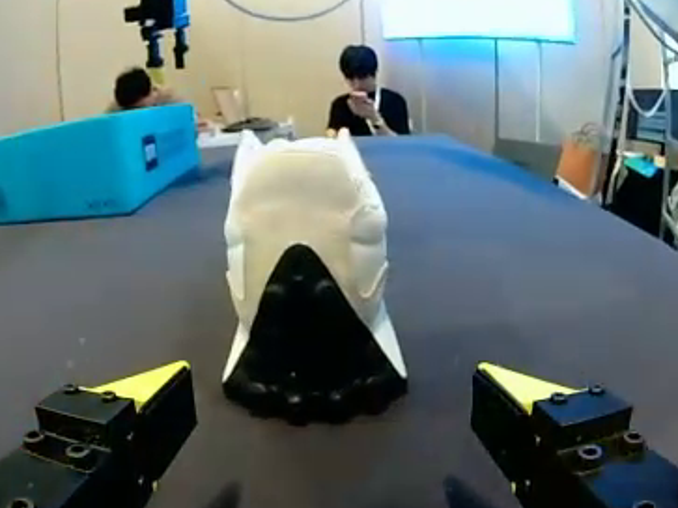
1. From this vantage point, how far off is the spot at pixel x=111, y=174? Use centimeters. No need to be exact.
Approximately 47 centimeters.
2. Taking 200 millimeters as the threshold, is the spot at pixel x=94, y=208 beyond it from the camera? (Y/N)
Y
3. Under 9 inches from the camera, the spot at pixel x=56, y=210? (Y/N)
N
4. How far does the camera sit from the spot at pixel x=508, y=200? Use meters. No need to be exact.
It's roughly 0.50 meters from the lens.
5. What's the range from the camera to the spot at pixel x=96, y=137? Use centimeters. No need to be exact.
Looks like 44 centimeters.
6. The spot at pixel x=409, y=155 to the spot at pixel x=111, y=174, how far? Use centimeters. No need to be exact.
~58 centimeters
